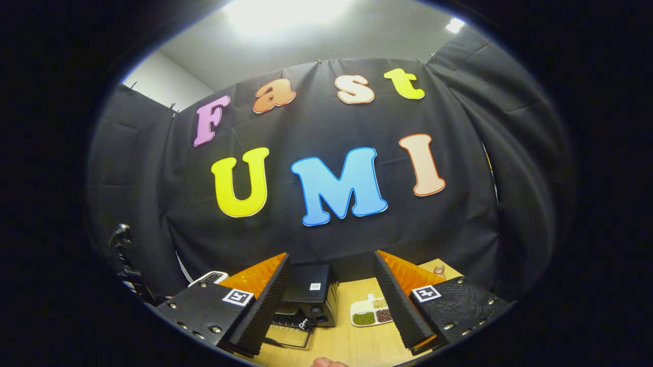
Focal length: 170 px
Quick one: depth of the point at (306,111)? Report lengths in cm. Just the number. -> 64.9
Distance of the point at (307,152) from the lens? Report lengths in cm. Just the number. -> 63.9
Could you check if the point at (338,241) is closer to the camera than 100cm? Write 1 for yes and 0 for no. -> 1
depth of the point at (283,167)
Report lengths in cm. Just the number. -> 64.2
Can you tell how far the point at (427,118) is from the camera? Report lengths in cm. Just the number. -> 61.0
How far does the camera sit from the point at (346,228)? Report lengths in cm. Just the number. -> 62.1
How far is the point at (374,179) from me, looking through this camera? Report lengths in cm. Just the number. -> 61.6
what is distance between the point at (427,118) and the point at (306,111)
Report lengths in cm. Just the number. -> 57.5
